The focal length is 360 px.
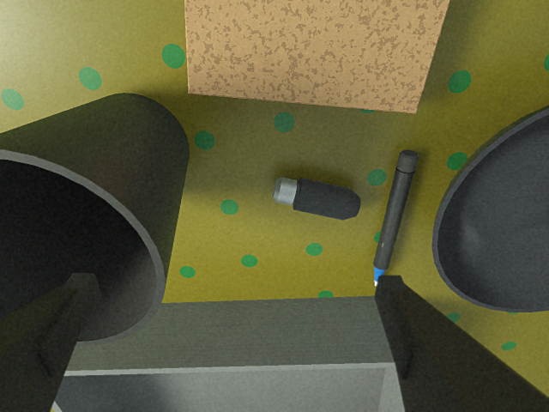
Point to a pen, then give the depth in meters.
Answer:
(395, 210), 0.222 meters

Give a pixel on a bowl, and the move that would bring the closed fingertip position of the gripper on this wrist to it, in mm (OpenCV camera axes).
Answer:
(499,221), offset (154, -10, 144)

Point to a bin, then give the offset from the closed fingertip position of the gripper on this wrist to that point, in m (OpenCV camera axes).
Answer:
[241, 348], offset (-0.013, 0.077, 0.156)

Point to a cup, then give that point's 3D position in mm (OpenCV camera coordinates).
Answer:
(81, 224), at (-102, 10, 190)

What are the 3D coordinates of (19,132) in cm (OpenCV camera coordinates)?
(-8.3, -2.4, 11.7)

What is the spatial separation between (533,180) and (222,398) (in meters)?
0.319

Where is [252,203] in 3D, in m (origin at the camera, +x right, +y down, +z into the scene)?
(-0.014, -0.001, 0.233)

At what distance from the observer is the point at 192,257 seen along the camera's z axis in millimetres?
259

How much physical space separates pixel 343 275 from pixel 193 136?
14.5 centimetres

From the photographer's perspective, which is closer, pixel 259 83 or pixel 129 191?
pixel 129 191

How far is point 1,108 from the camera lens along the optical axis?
201mm

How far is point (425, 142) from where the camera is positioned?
209 millimetres

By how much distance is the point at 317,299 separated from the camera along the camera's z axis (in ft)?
0.908

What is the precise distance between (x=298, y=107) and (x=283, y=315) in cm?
15.1

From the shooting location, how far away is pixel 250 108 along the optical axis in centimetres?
19.9

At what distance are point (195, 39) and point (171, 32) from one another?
26 mm

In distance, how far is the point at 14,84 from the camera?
7.63 inches

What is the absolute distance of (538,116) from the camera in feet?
0.528

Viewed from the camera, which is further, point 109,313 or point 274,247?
point 274,247

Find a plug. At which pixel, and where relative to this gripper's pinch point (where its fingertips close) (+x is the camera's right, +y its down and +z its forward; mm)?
(317,197), offset (34, -24, 119)

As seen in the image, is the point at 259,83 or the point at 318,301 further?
the point at 318,301

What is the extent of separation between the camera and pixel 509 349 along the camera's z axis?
31.0 centimetres
